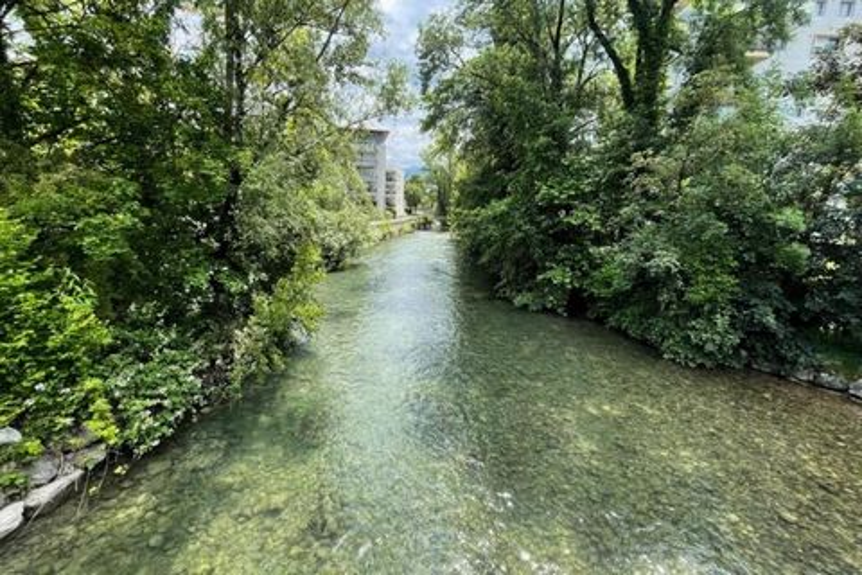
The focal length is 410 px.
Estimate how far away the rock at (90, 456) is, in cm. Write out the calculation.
Edges: (73, 464), (107, 451)
True span ≈ 35.2 cm
Span in the image = √((107 - 73)² + (464 - 451)²) = 36 px
Depth = focal length · true span / span in the image = 410 · 35.2 / 36 = 400.9 cm
